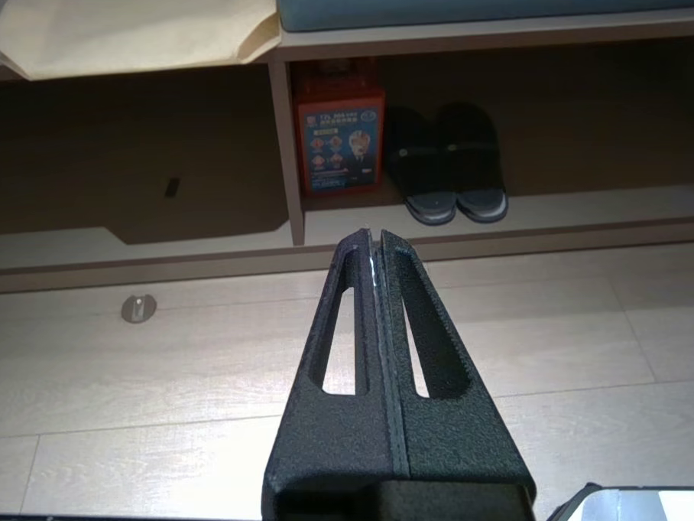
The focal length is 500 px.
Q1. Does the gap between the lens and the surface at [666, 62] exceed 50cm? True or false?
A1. True

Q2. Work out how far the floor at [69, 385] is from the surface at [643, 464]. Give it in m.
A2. I'd say 0.844m.

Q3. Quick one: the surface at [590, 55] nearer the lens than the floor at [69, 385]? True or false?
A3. False

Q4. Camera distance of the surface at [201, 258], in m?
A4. It's roughly 0.811m from the lens.

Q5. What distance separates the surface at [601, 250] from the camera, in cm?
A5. 89.6cm from the camera.

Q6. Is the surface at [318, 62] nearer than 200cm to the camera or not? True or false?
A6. True

